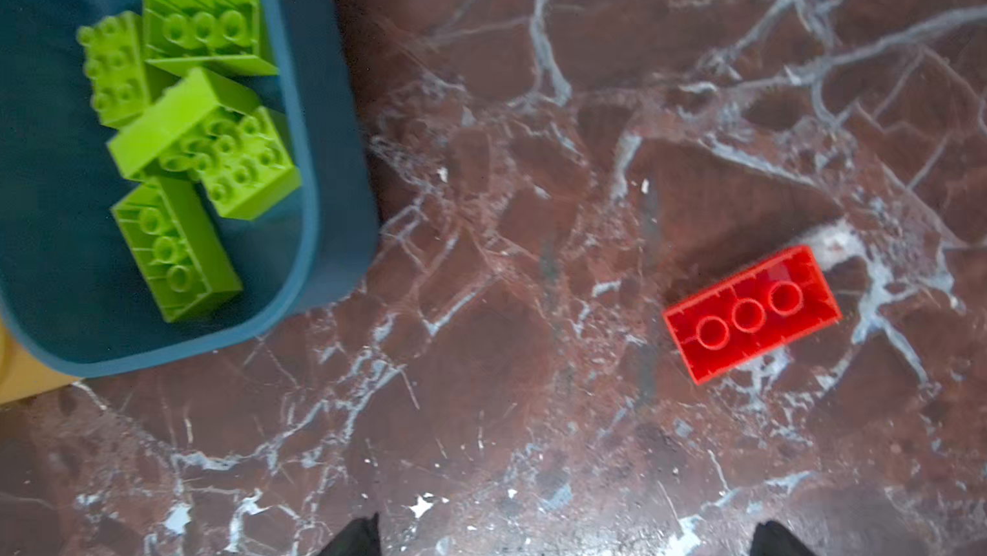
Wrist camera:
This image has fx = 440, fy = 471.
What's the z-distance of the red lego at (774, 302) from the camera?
roughly 7.3 in
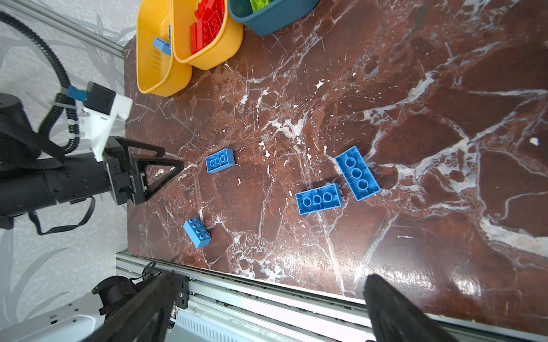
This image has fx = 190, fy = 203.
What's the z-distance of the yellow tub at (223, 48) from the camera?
roughly 14.9 in
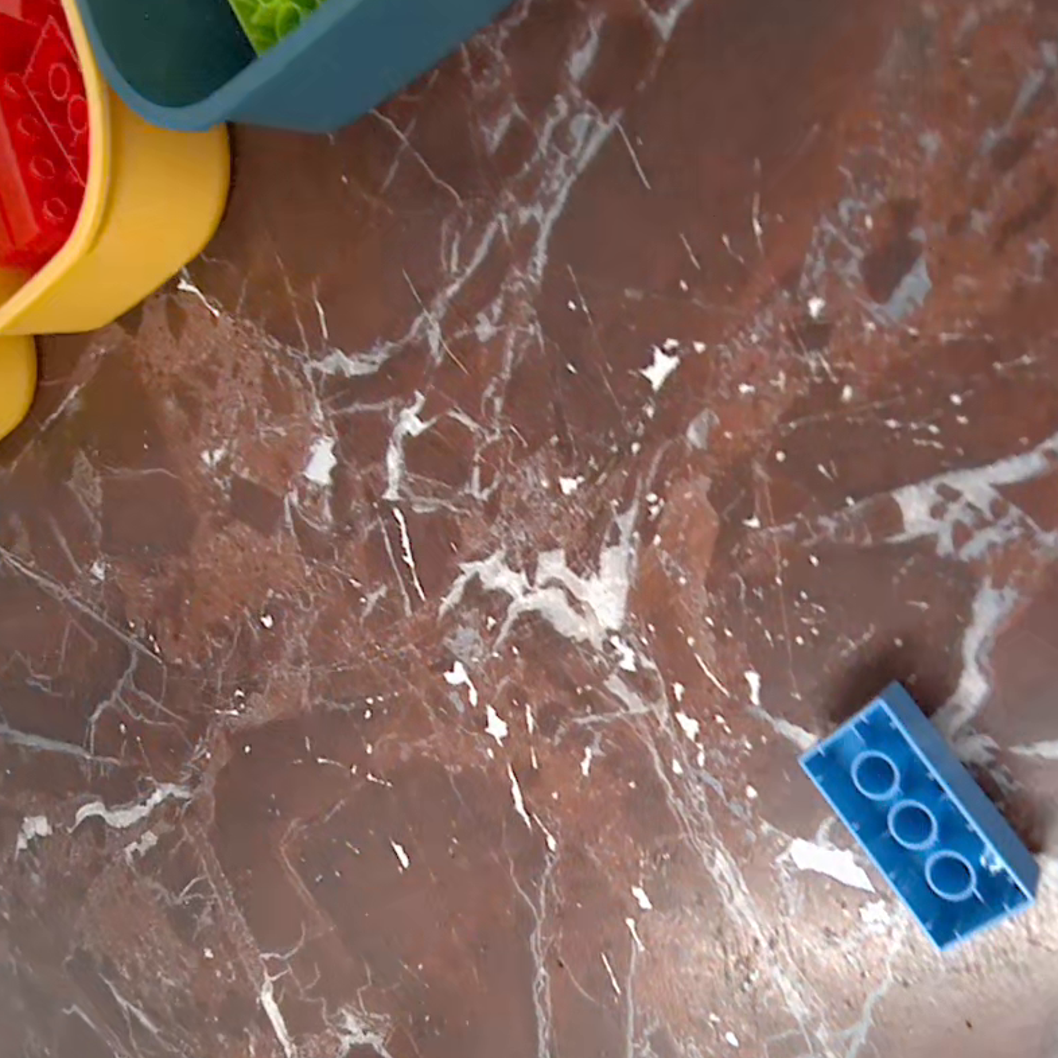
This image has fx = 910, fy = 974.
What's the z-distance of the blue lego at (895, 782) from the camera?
roughly 10.0 in
